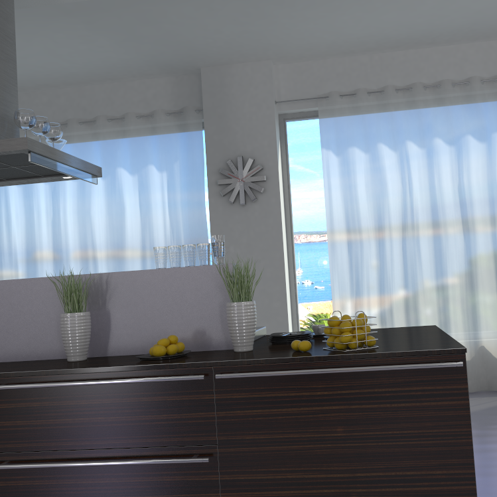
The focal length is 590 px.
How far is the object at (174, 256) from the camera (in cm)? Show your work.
Edges: (174, 245), (175, 267)
Actual size: about 11.8 cm
Apparent size = sqrt((175 - 174)^2 + (267 - 245)^2) = 22 px
Depth = focal length * actual size / apparent size = 590 * 11.8 / 22 = 316.5 cm
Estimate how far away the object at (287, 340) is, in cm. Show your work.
Edges: (269, 340), (312, 338)
Actual size: about 24.1 cm
Apparent size = sqrt((312 - 269)^2 + (340 - 338)^2) = 43 px
Depth = focal length * actual size / apparent size = 590 * 24.1 / 43 = 330.7 cm
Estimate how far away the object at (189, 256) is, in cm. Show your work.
Edges: (188, 244), (188, 266)
Actual size: about 11.8 cm
Apparent size = 266 - 244 = 22 px
Depth = focal length * actual size / apparent size = 590 * 11.8 / 22 = 316.5 cm
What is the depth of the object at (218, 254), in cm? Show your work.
Edges: (215, 242), (217, 264)
Actual size: about 11.8 cm
Apparent size = sqrt((217 - 215)^2 + (264 - 242)^2) = 22 px
Depth = focal length * actual size / apparent size = 590 * 11.8 / 22 = 316.5 cm
